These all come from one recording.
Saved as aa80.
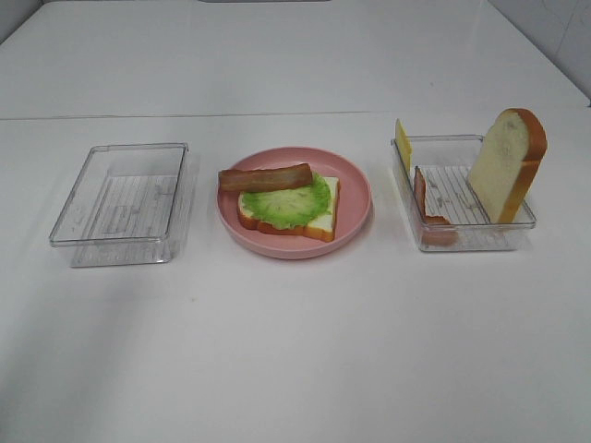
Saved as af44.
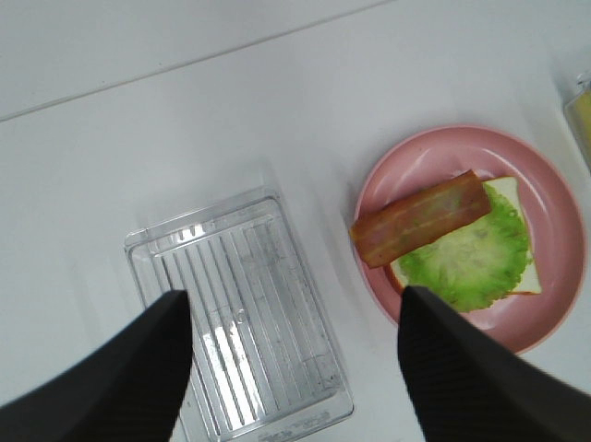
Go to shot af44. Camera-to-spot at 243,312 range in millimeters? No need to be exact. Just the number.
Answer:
414
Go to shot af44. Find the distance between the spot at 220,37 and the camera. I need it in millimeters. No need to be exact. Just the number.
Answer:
457
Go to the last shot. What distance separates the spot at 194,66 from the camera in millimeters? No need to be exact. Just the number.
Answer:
451
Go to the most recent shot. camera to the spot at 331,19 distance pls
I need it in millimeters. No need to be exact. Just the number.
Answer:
468
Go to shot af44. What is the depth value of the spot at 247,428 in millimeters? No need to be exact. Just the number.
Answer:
396
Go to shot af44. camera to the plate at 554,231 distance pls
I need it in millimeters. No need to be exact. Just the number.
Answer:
426
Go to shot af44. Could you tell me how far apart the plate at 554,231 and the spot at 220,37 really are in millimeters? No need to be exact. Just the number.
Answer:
370
